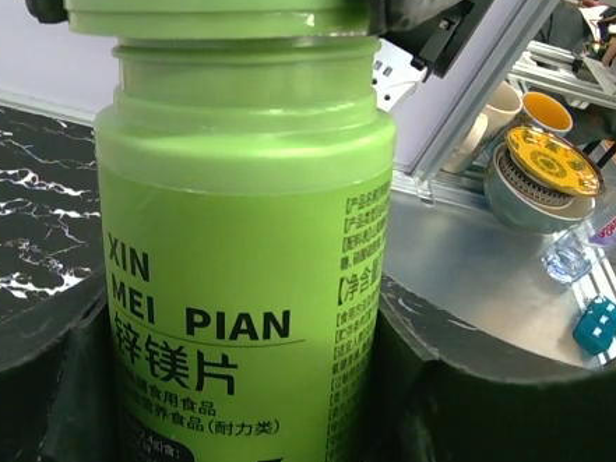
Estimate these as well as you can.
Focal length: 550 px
Input: Estimate how far from the lens the green bottle at (245, 140) is.
Output: Depth: 7.2 cm.
